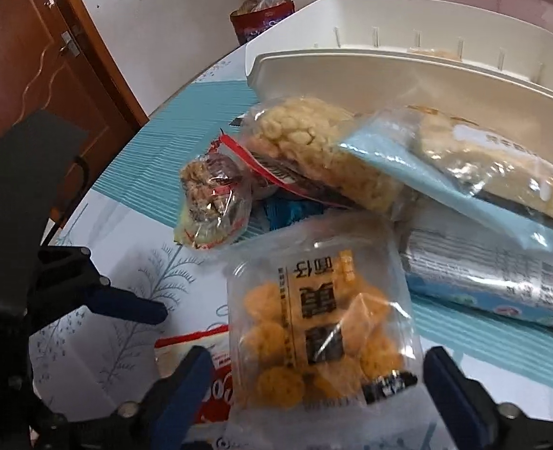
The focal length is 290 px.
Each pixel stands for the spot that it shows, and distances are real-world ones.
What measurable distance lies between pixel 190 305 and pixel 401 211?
153 millimetres

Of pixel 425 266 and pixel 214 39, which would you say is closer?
pixel 425 266

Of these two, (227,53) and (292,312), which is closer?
(292,312)

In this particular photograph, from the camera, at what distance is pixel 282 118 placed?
14.7 centimetres

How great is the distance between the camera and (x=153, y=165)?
0.321 m

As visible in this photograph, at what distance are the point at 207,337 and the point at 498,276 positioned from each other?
170 mm

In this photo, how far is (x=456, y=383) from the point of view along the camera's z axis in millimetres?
67

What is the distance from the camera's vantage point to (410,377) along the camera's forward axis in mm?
101

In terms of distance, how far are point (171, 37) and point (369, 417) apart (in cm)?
238.3

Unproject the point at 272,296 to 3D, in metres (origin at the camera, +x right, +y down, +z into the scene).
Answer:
(-0.002, 0.035, 0.139)

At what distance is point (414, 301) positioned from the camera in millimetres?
153

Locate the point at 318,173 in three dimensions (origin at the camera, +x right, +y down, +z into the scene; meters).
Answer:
(0.020, -0.026, 0.142)

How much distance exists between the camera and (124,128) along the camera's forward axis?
1.882 metres

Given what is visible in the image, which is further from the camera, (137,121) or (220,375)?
(137,121)

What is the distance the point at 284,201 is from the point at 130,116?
2.087 m

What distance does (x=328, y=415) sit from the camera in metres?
0.104

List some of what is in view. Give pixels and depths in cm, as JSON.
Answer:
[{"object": "white plastic bin", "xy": [483, 97], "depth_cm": 14.4}]

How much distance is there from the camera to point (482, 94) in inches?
5.61
